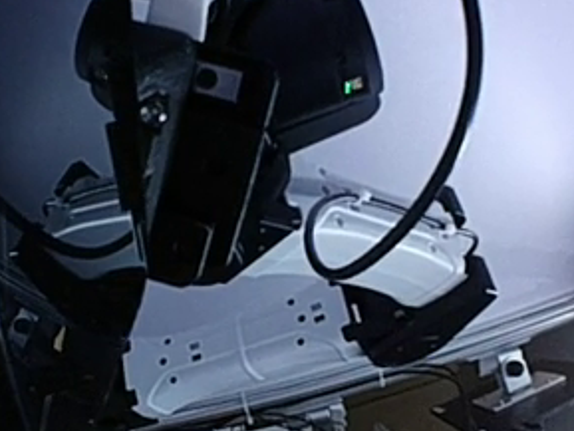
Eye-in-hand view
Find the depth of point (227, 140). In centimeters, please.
19.1
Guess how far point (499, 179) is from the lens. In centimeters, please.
79.8
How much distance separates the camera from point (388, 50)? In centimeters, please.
69.9
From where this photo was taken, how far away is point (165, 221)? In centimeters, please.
18.9
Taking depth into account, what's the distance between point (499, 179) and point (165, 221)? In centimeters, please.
67.7
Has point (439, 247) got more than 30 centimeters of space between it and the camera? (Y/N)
Y.
